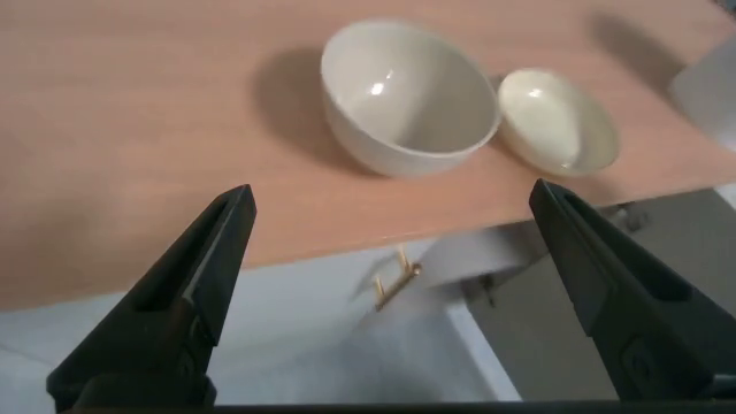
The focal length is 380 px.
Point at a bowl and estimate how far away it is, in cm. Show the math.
Position in the image: (558, 130)
Edges: (499, 87), (608, 164)
Apparent size = sqrt((608 - 499)**2 + (164 - 87)**2) = 133 px
True size ~ 13.6 cm
Distance = focal length * true size / apparent size = 380 * 13.6 / 133 = 38.9 cm
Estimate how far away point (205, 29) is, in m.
0.329
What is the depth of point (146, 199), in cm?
25.4
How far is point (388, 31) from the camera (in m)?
0.305
